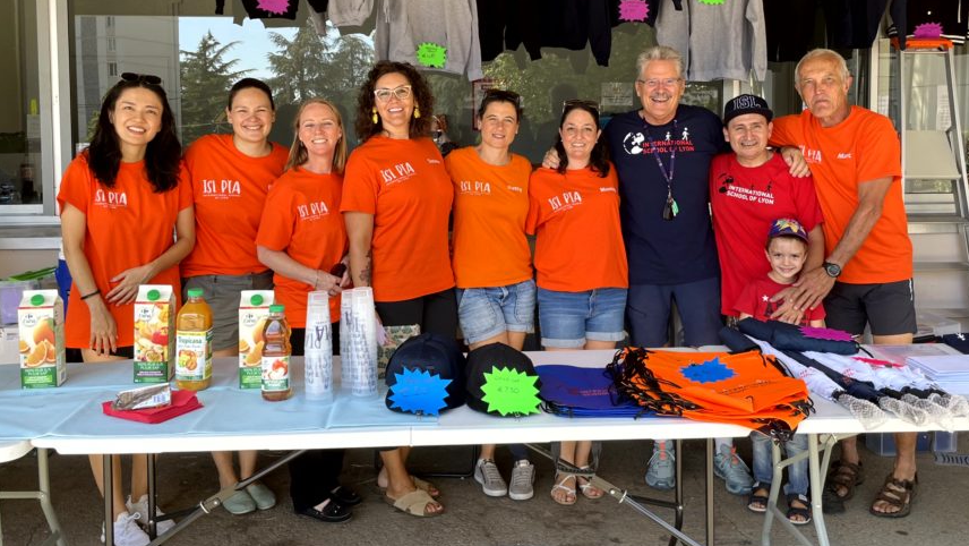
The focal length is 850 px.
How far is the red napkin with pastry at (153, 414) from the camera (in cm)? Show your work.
Endpoints: (104, 414), (198, 398)
Physical span ≈ 24.3 cm
Apparent span = √((198 − 104)² + (414 − 398)²) = 95 px
Distance = focal length × physical span ÷ apparent span = 850 × 24.3 ÷ 95 = 217.4 cm
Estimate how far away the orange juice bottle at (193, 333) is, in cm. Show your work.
Endpoints: (195, 288), (192, 391)
Physical span ≈ 28.8 cm
Apparent span = √((195 − 192)² + (391 − 288)²) = 103 px
Distance = focal length × physical span ÷ apparent span = 850 × 28.8 ÷ 103 = 237.7 cm
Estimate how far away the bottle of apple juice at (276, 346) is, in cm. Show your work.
Endpoints: (276, 303), (276, 401)
Physical span ≈ 26.5 cm
Apparent span = 401 − 303 = 98 px
Distance = focal length × physical span ÷ apparent span = 850 × 26.5 ÷ 98 = 229.8 cm
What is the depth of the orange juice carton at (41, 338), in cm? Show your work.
Endpoints: (40, 289), (43, 388)
Physical span ≈ 27.7 cm
Apparent span = √((43 − 40)² + (388 − 289)²) = 99 px
Distance = focal length × physical span ÷ apparent span = 850 × 27.7 ÷ 99 = 237.8 cm
